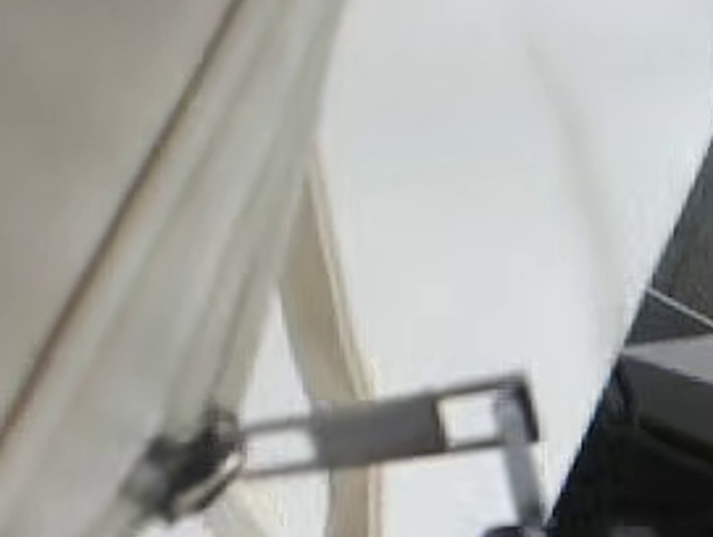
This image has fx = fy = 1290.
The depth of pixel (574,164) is 28.2 centimetres.
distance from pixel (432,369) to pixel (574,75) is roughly 7.4 centimetres
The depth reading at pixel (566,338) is 27.7 centimetres.
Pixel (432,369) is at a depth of 27.0 centimetres.
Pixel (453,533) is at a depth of 26.7 centimetres.
